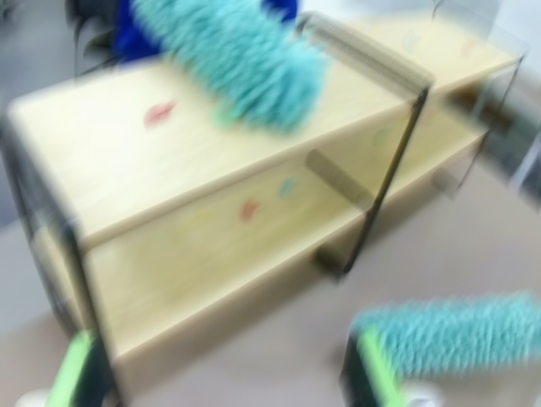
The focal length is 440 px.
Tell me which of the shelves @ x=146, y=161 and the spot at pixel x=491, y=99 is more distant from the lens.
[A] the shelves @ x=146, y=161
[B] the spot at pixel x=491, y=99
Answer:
[B]
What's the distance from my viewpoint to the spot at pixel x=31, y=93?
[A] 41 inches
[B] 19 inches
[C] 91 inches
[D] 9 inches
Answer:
[C]
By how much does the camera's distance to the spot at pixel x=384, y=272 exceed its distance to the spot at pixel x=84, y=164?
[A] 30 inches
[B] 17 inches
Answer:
[B]
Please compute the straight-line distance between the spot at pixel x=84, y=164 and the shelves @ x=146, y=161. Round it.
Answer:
2 inches
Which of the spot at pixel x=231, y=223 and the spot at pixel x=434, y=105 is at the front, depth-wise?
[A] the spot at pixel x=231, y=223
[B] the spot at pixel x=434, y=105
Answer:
[A]
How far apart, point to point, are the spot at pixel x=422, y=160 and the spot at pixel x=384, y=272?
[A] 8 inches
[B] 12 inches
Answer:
[A]
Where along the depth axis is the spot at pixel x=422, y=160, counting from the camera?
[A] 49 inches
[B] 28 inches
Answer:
[B]
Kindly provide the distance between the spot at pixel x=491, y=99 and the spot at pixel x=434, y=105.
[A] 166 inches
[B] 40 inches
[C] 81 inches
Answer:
[C]
